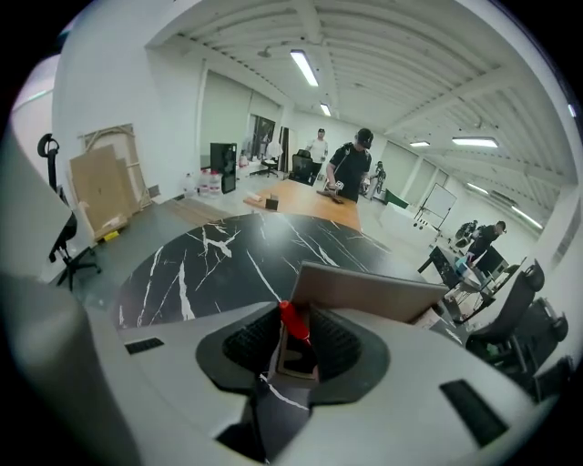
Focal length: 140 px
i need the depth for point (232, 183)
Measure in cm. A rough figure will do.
296
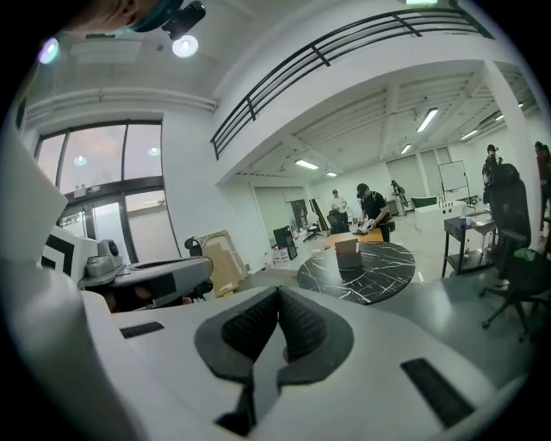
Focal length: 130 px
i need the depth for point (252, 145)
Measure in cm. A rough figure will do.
211
